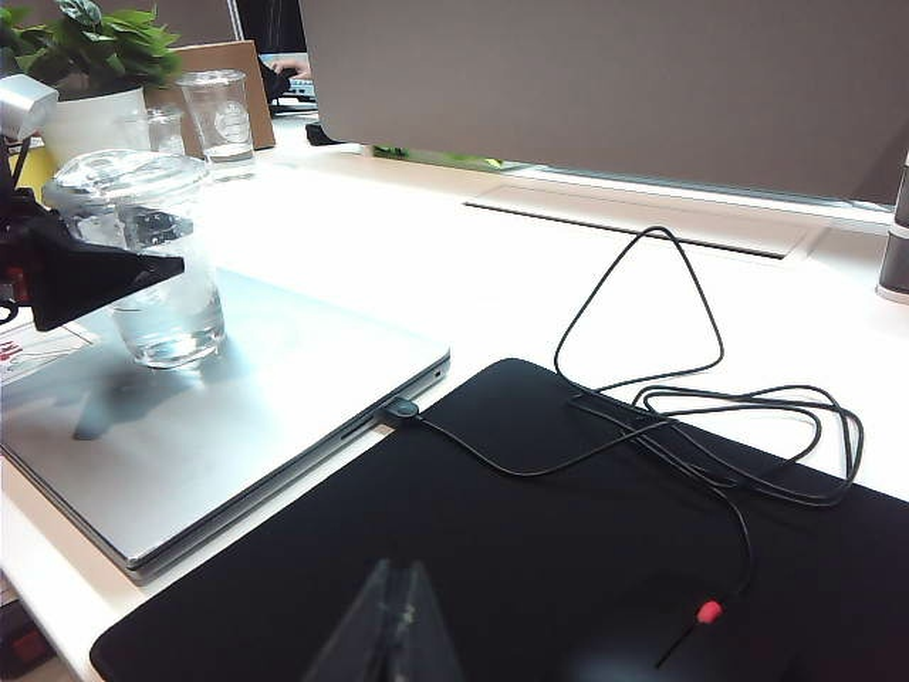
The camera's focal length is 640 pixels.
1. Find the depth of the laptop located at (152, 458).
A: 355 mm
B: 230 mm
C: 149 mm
A
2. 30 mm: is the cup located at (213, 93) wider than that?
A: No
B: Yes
B
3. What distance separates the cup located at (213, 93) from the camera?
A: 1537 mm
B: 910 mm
B
